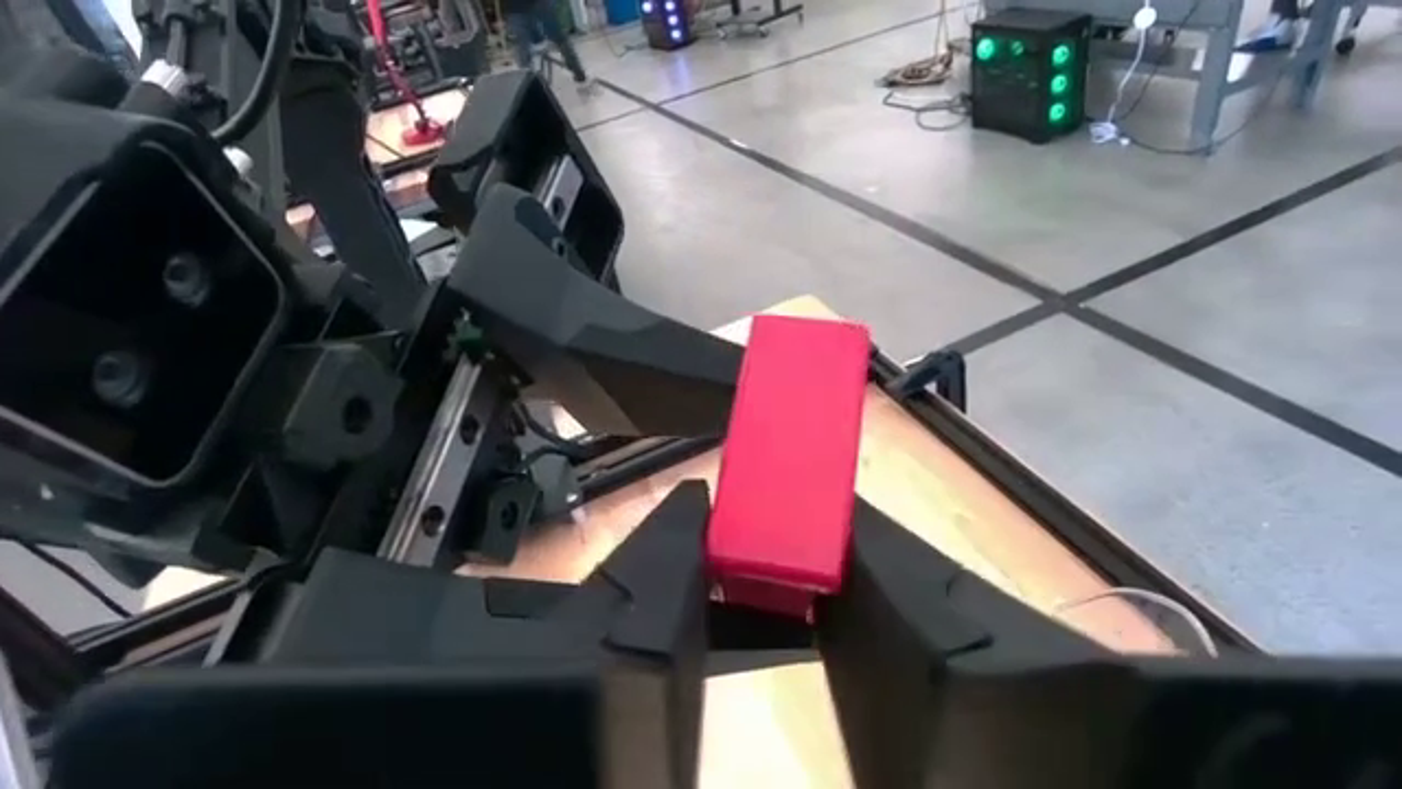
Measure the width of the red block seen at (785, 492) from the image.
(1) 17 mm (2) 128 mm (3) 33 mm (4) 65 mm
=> (1)
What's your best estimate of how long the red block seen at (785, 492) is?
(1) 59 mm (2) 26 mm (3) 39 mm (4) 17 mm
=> (3)
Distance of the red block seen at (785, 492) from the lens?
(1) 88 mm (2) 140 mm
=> (1)
